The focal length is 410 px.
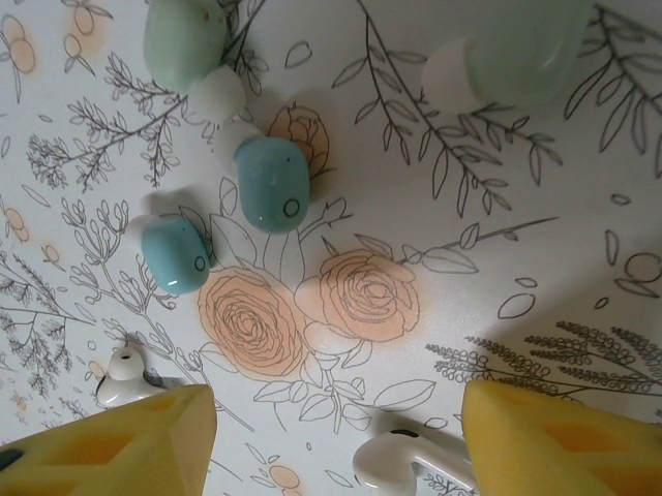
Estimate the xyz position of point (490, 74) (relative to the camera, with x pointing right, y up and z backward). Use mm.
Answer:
(25, 28, -65)

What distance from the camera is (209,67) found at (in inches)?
3.36

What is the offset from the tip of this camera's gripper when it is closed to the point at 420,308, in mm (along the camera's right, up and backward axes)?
(19, 21, -3)

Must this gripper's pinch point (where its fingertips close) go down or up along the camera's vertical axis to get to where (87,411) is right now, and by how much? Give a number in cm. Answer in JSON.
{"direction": "down", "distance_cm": 4.4}

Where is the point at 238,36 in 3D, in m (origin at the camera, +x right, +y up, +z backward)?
(-0.021, 0.046, -0.088)

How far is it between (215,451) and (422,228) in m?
0.129

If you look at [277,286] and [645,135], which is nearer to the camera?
[645,135]

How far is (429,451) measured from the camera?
0.355 feet

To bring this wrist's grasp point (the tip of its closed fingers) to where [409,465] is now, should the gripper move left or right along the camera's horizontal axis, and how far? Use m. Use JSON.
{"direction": "right", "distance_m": 0.019}

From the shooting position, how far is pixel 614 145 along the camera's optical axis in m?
0.068

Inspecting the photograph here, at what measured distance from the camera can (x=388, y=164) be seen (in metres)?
0.085

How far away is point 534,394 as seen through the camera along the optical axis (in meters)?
0.081

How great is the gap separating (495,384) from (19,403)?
0.261 m

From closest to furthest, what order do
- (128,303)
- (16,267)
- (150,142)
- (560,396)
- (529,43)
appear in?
(529,43) < (560,396) < (150,142) < (128,303) < (16,267)

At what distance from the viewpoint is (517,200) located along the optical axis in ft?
0.255

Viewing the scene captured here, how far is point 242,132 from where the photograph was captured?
88 millimetres

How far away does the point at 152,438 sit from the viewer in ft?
0.217

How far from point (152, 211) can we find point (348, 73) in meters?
0.073

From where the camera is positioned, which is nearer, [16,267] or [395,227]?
[395,227]

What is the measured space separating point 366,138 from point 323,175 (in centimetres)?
1.4

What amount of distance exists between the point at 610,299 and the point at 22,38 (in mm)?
164

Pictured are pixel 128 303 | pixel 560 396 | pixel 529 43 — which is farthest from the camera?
pixel 128 303

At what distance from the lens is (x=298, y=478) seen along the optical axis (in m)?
0.143

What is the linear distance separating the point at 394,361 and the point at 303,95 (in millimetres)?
69

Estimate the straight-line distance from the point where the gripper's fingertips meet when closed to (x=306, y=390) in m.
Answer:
0.032

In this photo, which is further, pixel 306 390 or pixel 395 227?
pixel 306 390

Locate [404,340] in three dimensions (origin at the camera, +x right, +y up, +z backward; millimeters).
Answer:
(18, -23, -101)
